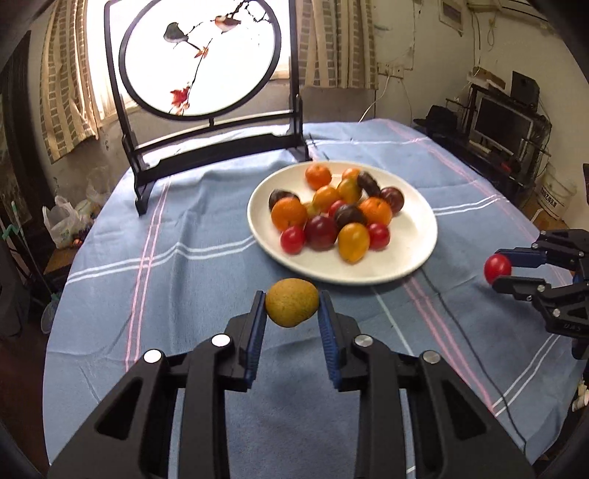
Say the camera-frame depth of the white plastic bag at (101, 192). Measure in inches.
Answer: 34.8 in
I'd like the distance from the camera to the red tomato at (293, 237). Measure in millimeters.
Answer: 249 mm
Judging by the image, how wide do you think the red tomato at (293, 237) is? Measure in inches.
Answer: 1.1 in
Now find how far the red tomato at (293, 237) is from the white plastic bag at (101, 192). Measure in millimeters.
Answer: 1240 mm
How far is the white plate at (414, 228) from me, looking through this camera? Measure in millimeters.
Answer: 281 mm
